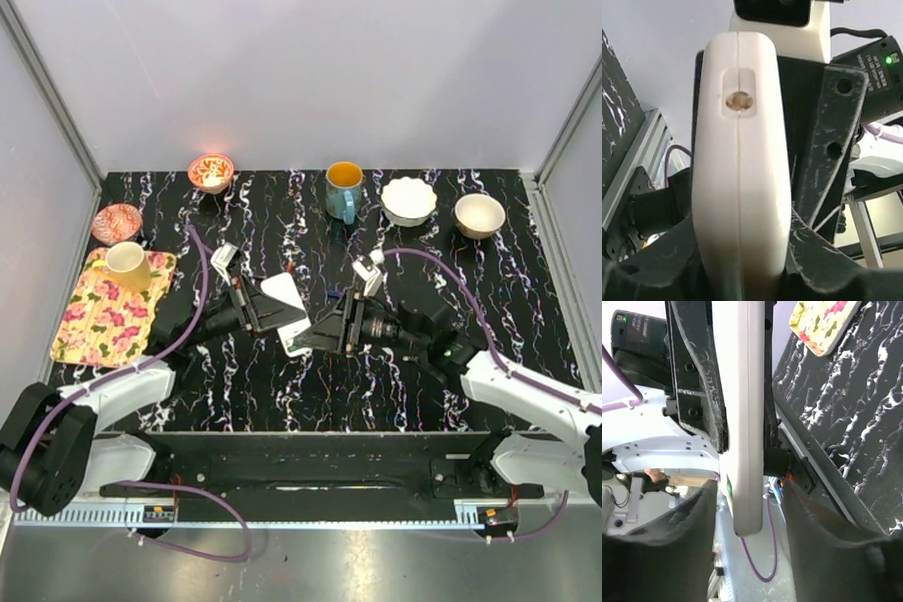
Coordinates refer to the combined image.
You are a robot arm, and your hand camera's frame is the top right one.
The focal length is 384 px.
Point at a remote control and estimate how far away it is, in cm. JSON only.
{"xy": [739, 168], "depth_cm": 6.3}
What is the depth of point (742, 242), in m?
0.062
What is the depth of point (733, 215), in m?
0.061
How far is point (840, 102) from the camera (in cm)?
19.2
